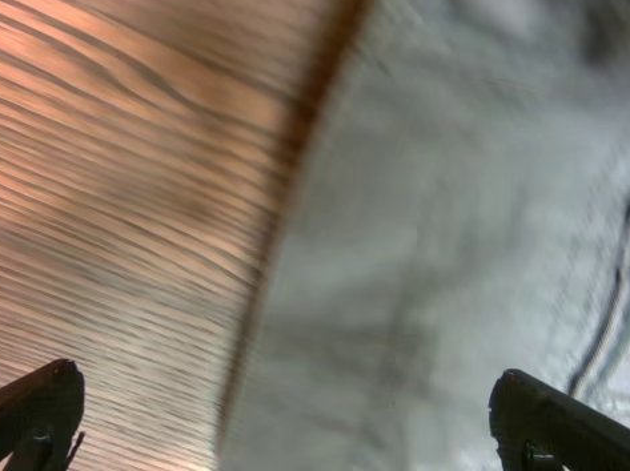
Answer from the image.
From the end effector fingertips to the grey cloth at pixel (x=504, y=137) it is 10 centimeters.
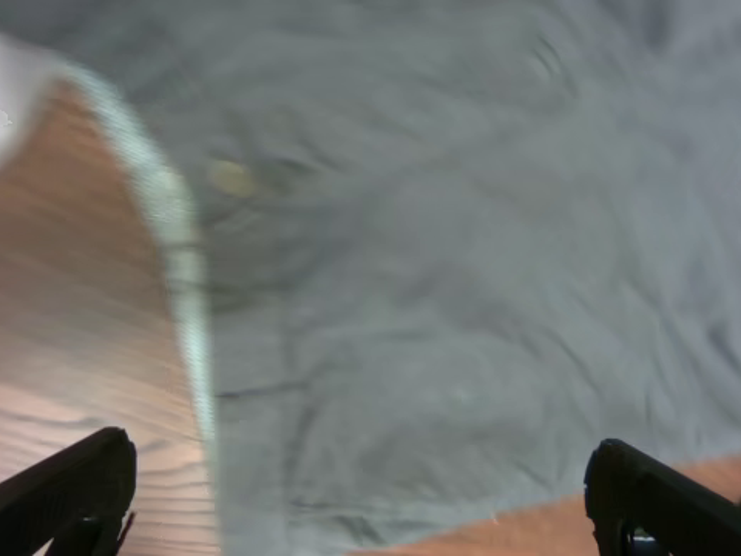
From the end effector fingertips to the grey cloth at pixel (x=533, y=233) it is 24 centimeters.
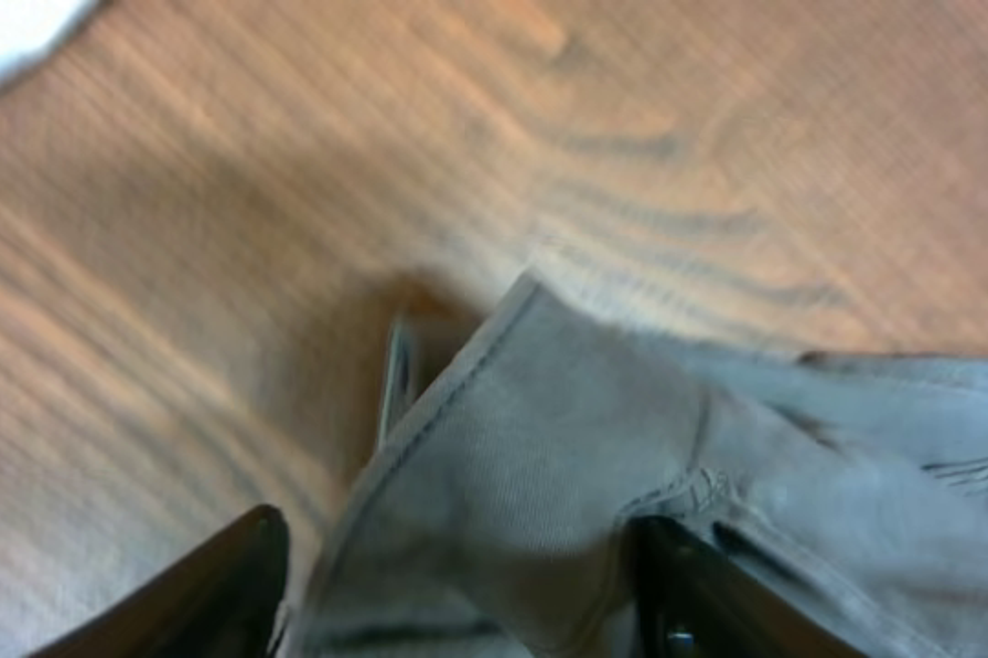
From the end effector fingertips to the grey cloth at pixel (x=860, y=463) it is 11 centimeters.
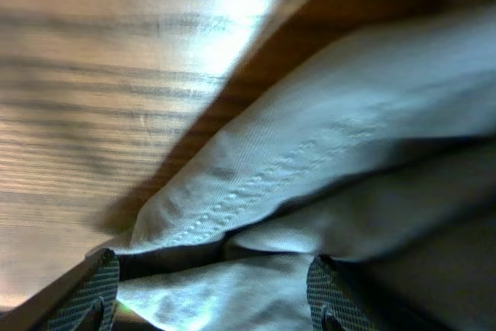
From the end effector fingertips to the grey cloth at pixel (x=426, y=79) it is 7 centimeters.
